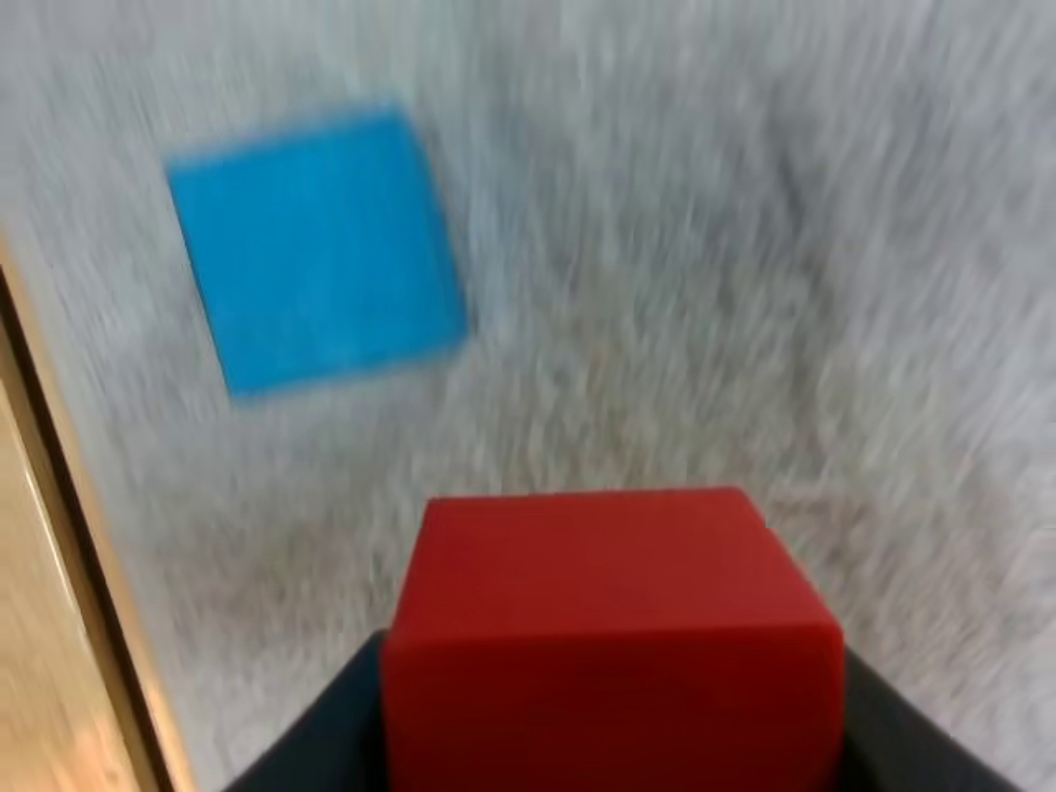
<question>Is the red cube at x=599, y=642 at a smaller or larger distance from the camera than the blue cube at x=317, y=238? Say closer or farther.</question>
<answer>Closer.</answer>
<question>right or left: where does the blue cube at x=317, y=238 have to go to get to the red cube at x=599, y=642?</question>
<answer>Right.</answer>
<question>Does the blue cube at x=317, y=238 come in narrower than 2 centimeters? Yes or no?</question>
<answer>No.</answer>
